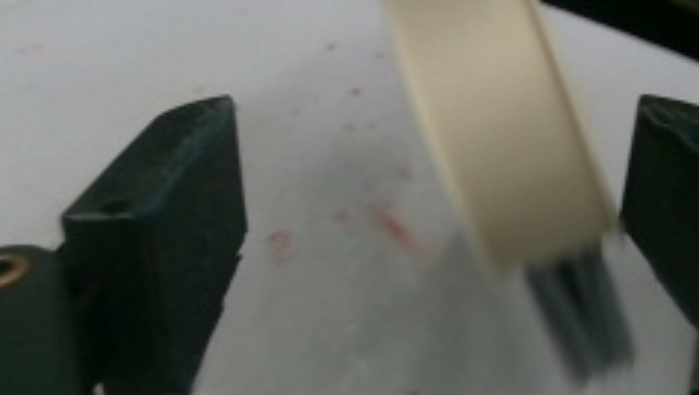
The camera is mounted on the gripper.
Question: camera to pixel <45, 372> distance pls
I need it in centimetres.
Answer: approximately 6 cm

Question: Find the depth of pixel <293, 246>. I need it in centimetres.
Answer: approximately 24 cm

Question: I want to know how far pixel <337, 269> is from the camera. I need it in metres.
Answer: approximately 0.24 m

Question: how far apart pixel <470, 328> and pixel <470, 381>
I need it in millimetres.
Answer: approximately 21 mm

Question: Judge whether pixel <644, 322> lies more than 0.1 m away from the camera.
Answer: yes

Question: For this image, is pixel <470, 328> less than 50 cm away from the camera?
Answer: yes

